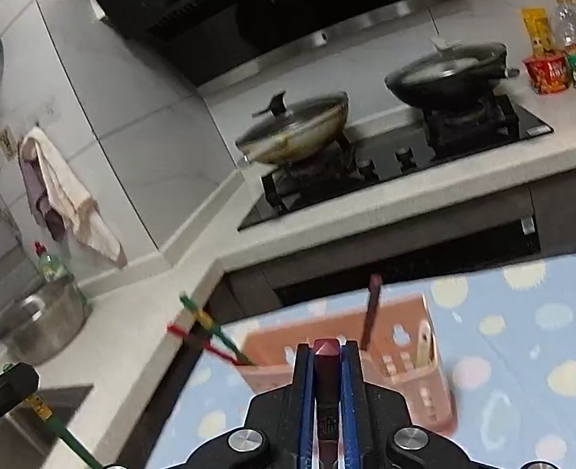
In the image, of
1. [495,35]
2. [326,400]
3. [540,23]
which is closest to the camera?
[326,400]

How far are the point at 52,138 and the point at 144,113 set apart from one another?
266mm

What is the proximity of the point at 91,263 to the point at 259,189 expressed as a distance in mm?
537

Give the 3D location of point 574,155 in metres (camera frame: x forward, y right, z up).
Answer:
(0.647, 0.529, 0.154)

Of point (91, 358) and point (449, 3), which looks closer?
point (91, 358)

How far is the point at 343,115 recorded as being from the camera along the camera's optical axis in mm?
1026

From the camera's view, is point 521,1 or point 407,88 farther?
point 521,1

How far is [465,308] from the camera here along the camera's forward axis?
20.31 inches

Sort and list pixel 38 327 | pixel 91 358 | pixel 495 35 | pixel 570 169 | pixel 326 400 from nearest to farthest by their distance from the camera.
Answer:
1. pixel 326 400
2. pixel 570 169
3. pixel 91 358
4. pixel 38 327
5. pixel 495 35

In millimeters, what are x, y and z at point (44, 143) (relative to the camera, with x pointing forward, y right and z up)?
(877, -586, 221)

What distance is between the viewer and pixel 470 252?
80.6cm

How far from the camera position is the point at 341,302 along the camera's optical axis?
24.79 inches

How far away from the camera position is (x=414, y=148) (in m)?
0.991

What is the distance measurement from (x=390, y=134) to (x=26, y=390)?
117.5 centimetres

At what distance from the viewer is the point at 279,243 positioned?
87.8 cm

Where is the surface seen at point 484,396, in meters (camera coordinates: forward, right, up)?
(0.385, 0.203, -0.170)

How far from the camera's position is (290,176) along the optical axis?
1.127 metres

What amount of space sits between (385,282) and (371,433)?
0.831 m

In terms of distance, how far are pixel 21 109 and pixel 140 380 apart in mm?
746

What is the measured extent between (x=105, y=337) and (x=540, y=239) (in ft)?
3.034

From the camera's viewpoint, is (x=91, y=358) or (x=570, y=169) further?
(x=91, y=358)

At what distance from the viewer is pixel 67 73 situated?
817 mm

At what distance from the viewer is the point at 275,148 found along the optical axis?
0.990m
